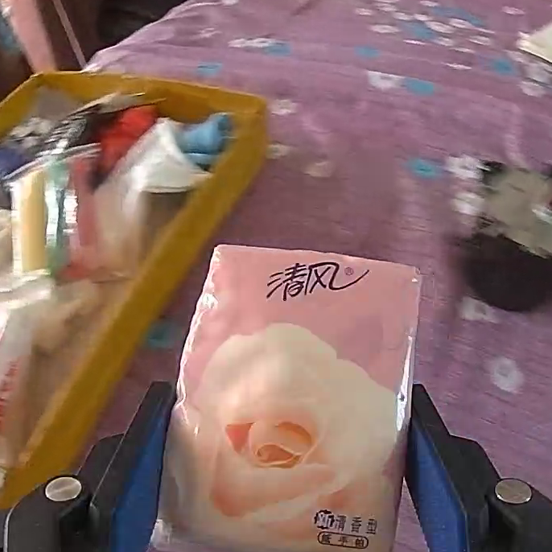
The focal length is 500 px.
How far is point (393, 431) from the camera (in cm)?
9.9
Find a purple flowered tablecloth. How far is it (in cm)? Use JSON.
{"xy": [533, 354], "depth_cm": 22.8}
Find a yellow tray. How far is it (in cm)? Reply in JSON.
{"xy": [165, 286], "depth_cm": 25.6}
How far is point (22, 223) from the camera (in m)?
0.260
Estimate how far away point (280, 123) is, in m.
0.367
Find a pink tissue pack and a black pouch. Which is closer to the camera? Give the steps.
Pink tissue pack: pixel (292, 402), depth ≈ 10.2 cm
Black pouch: pixel (525, 241), depth ≈ 21.2 cm
Comparison: 10.2 < 21.2
Answer: pink tissue pack
